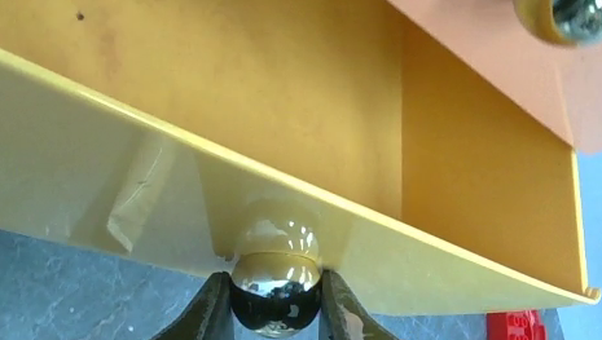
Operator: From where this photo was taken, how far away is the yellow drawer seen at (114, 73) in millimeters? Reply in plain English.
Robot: 161 mm or so.
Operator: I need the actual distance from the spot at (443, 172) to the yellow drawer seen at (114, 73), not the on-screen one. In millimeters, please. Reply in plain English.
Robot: About 132 mm apart.
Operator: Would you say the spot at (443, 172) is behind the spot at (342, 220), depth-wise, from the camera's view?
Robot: Yes.
